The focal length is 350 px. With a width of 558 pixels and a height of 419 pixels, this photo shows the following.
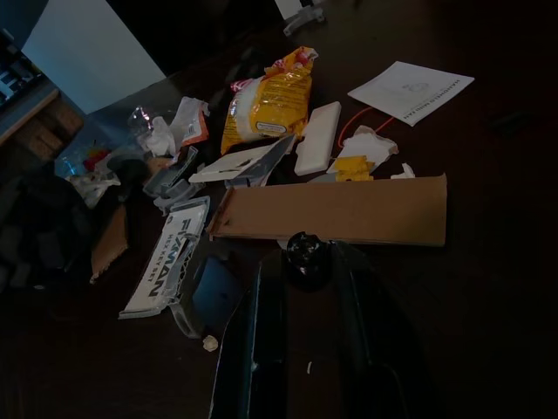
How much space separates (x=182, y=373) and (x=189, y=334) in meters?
0.021

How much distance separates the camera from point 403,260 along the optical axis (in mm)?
181

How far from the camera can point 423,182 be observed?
205 mm

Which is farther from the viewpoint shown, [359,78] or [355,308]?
[359,78]

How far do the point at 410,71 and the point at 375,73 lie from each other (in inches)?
1.50

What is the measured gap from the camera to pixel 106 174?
1.424ft

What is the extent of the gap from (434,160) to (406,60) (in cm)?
16.2

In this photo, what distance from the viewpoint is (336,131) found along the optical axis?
1.021 feet

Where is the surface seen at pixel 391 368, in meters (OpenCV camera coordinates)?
(0.020, 0.029, 0.063)

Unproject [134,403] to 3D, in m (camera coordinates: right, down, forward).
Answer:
(-0.085, 0.117, 0.206)

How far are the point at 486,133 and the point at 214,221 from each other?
189 mm

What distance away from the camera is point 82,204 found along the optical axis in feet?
1.294

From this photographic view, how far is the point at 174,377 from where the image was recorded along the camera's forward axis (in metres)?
0.207

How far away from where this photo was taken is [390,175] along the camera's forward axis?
0.235 m

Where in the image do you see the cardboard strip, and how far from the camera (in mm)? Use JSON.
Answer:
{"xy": [349, 209], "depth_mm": 214}

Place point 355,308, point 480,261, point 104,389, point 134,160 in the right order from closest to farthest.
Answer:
point 355,308 → point 480,261 → point 104,389 → point 134,160

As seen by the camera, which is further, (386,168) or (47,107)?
(47,107)

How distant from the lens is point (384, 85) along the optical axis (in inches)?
12.66
